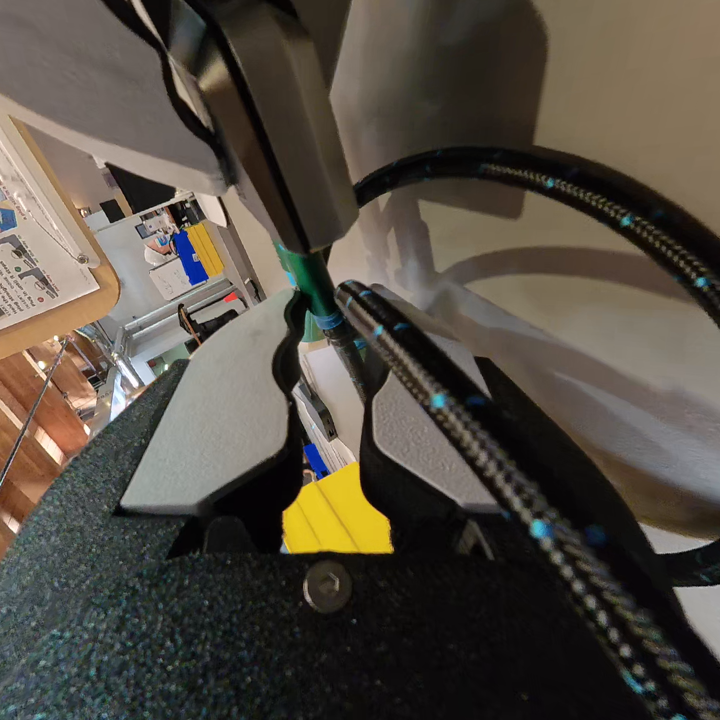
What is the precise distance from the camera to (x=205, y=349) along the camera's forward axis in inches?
3.71

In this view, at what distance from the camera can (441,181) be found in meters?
0.105

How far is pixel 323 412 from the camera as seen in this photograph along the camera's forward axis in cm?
45.7

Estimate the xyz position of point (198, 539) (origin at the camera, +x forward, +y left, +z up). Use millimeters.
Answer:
(65, 27, -28)

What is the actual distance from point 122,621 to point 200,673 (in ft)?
0.038

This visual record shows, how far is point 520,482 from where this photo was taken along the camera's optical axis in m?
0.060

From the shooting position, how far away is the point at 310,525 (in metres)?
0.382

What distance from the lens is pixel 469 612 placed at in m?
0.052

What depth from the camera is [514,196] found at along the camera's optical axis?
88 millimetres

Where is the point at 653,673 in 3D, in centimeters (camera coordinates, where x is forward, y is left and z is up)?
(5.0, -3.2, -3.4)

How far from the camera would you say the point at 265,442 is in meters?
0.074

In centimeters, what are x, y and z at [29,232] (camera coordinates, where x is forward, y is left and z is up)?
(40.8, 38.1, 14.7)

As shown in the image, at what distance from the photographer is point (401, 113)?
103 millimetres

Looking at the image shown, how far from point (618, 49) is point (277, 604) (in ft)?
0.303

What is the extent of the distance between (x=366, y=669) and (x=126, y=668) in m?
0.026
